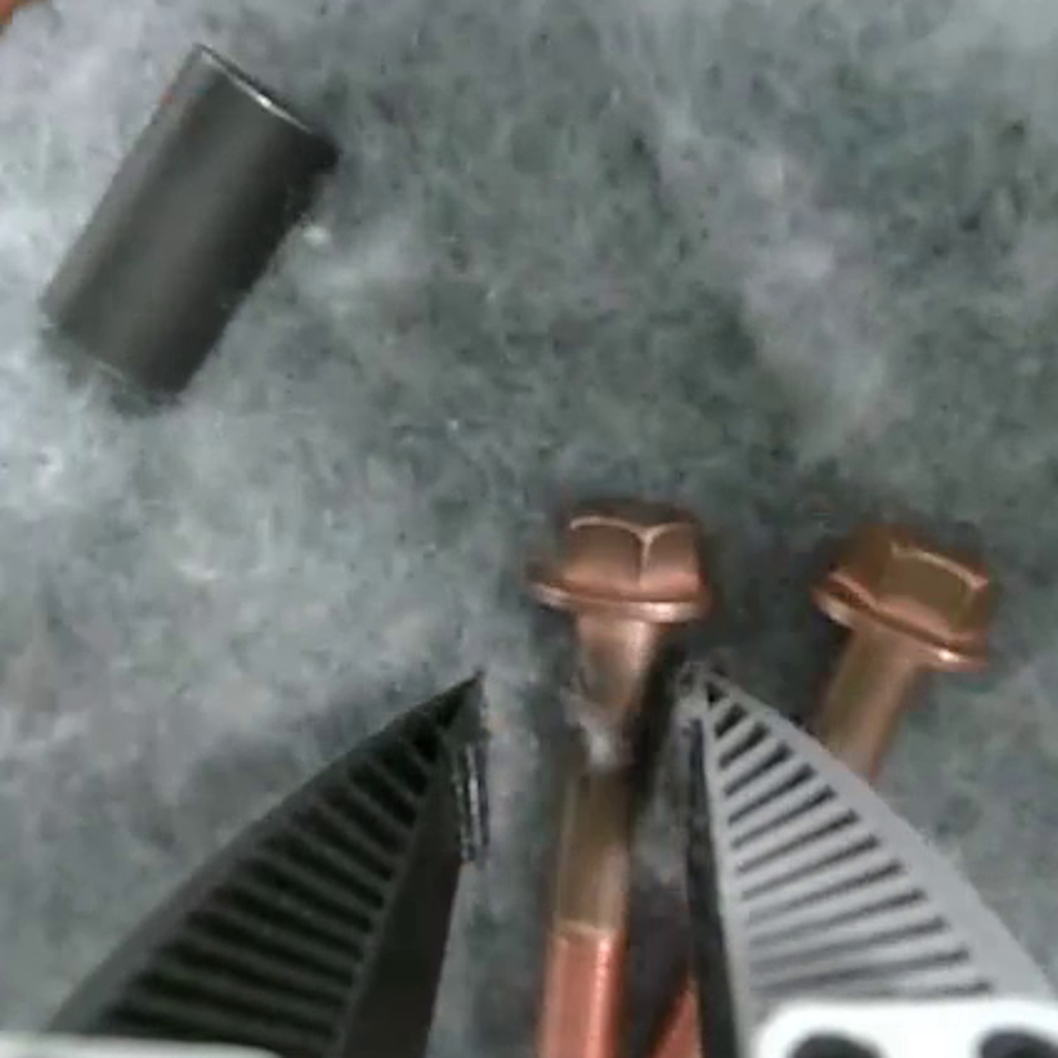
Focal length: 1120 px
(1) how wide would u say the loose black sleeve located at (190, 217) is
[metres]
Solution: 0.019 m
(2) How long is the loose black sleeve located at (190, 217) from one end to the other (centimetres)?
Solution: 3.4 cm
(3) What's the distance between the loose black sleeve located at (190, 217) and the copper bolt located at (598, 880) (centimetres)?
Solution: 8.3 cm
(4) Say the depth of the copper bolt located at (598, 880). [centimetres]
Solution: 12.2 cm
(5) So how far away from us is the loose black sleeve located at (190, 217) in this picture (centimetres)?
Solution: 11.8 cm
